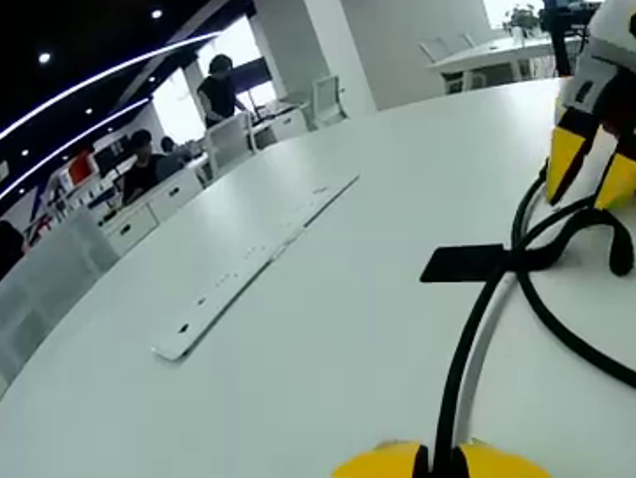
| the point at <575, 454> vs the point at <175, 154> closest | point at <575, 454> |
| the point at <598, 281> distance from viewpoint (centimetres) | 14.1 |
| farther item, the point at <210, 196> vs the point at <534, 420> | point at <210, 196> |
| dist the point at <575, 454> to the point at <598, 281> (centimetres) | 9.4 |
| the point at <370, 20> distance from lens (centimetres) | 467.3 |
